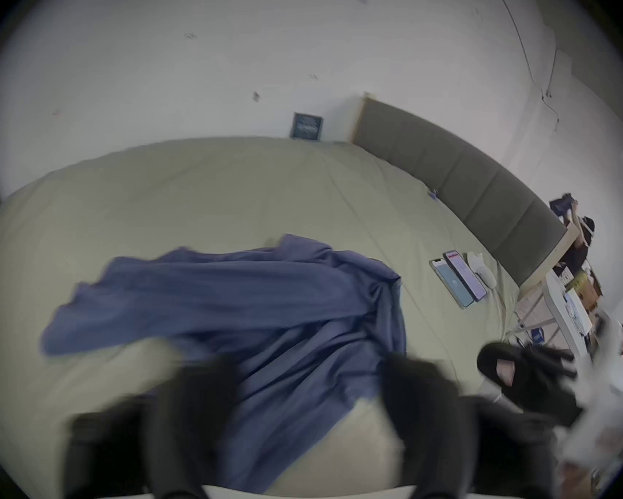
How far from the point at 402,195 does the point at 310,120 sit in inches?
27.08

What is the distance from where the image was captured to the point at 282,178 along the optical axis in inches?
22.59

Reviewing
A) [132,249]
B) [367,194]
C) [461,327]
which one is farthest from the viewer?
[367,194]

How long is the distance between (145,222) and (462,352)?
0.671 metres

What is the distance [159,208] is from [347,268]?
15.70 inches

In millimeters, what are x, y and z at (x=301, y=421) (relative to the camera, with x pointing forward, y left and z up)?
(177, 11, -191)

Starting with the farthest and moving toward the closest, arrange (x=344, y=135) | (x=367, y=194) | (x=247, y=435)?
(x=344, y=135)
(x=367, y=194)
(x=247, y=435)

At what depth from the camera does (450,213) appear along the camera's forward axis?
2.316ft

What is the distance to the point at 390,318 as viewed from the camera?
270mm

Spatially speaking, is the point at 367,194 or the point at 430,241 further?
the point at 367,194

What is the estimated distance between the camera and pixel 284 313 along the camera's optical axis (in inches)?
9.99

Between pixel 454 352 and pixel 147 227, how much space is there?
2.056 ft

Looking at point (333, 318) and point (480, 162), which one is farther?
point (480, 162)

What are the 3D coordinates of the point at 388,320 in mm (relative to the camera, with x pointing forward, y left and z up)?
(266, -109, -99)

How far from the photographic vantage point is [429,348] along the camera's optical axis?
290mm

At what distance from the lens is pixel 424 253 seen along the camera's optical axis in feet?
1.612

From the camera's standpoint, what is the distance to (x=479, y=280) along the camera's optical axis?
0.479 m

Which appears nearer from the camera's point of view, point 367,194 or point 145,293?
point 145,293

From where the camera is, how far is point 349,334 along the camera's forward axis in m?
0.265

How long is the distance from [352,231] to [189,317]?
1.221 ft

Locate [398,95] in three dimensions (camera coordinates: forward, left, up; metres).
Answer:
(1.090, -0.596, 1.071)

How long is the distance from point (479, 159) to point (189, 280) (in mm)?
943

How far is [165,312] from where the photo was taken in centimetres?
20.8
